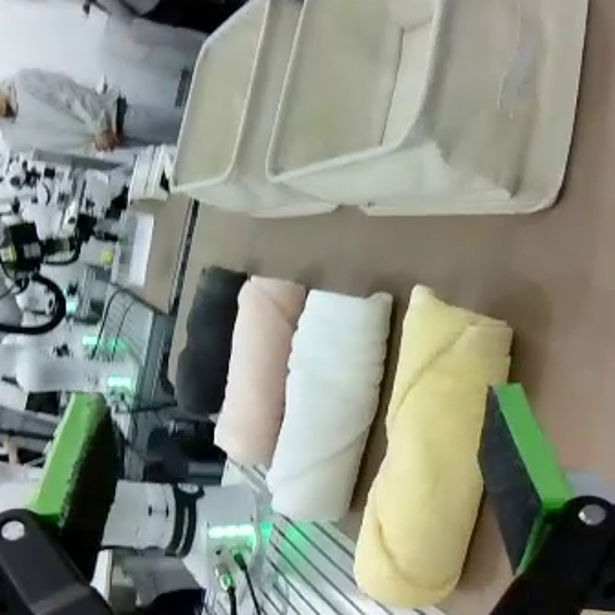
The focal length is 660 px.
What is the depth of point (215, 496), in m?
1.05
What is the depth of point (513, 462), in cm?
11.3
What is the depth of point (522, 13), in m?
0.45
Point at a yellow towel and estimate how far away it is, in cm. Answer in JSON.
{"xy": [453, 348], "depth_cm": 42.7}
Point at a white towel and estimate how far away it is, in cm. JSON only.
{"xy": [339, 339], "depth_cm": 57.1}
